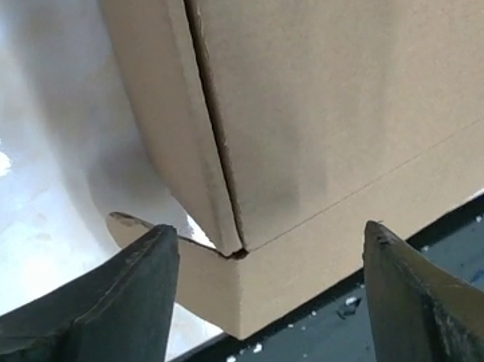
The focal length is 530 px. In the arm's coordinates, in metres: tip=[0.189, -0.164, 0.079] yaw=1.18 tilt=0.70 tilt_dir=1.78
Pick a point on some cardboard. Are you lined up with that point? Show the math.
Cardboard: at (355, 31)
Where the gripper would land, going straight down: (265, 234)
Error right in the picture ~ 0.027 m
Error up in the picture ~ 0.055 m
Picture right, in the arm's axes = (cos(yaw), sin(yaw)) = (cos(1.18), sin(1.18)) = (0.381, 0.925)
Picture up, in the arm's axes = (-sin(yaw), cos(yaw)) = (-0.925, 0.381)
Move = error right * picture right + error up * picture up = 0.027 * (0.381, 0.925) + 0.055 * (-0.925, 0.381) = (-0.041, 0.046) m
Target = tip + move = (0.189, -0.164) + (-0.041, 0.046) = (0.148, -0.118) m
Length of the move = sqrt((-0.041)**2 + 0.046**2) = 0.062 m
Lined up (within 0.02 m)? 0.062 >= 0.02, so no
